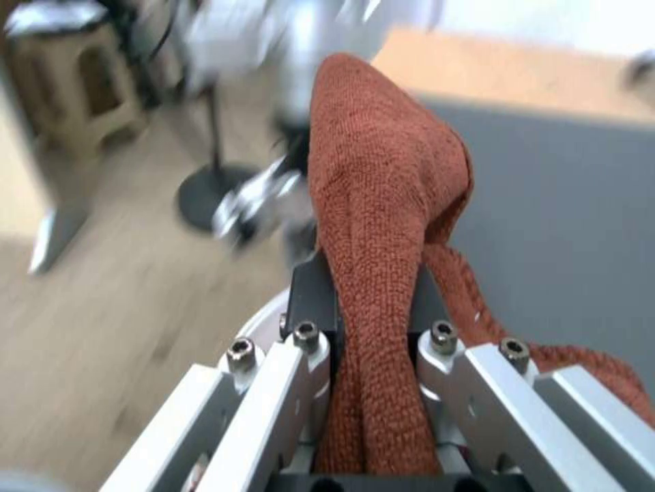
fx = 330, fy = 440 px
Checking the cloth @ <383, 198> against the spot at <151, 309>, the one with less depth is the cloth @ <383, 198>.
Of the spot at <59, 268> and the spot at <111, 367>, the one with the larger depth is the spot at <59, 268>.
The spot at <630, 90> has a depth from the camera of 47 cm.
The camera sees the spot at <39, 261> at a depth of 122 cm.
